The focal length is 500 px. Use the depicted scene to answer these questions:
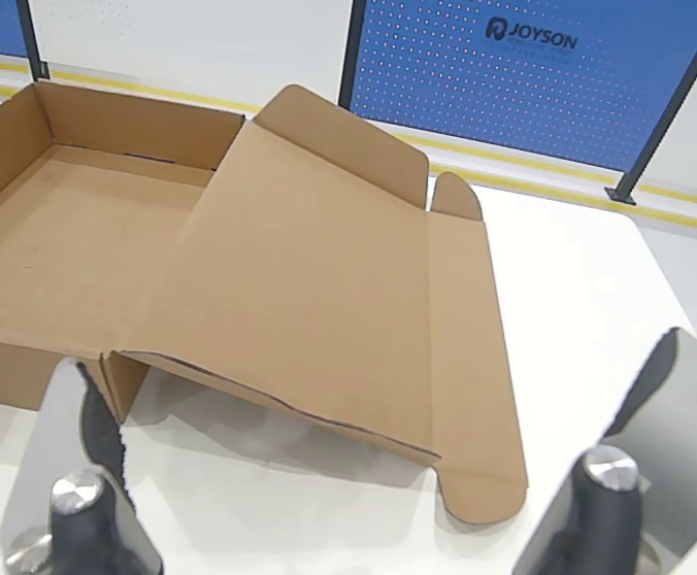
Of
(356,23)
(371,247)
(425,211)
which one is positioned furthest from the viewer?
(356,23)

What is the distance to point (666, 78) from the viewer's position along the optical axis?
222.7 cm

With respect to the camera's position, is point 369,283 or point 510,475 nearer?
point 510,475

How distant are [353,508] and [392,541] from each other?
0.029 metres

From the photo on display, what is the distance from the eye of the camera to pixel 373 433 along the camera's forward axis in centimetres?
27.7

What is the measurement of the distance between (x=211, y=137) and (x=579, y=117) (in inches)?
92.45

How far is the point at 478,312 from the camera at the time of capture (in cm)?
42.8

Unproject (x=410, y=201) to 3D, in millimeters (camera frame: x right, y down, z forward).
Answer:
(67, -90, 533)

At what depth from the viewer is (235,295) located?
322mm

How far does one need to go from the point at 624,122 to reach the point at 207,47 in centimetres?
198.1

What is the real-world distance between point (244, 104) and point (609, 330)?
241.8 cm

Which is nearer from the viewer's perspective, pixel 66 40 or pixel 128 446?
pixel 128 446

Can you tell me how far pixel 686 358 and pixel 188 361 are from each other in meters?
0.227

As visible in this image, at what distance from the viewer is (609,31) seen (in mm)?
2152

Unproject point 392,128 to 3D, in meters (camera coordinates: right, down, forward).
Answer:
(0.223, -0.792, 2.549)

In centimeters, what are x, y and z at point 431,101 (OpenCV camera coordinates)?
(40.1, -88.6, 244.6)

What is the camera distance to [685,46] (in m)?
2.135

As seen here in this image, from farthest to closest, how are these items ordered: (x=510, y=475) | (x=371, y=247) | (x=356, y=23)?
(x=356, y=23) > (x=371, y=247) > (x=510, y=475)

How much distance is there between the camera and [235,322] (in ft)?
1.006

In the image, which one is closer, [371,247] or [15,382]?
[15,382]

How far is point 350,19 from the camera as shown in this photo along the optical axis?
2249 millimetres

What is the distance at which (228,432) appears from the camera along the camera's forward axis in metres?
0.309

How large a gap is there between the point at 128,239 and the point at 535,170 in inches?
96.87
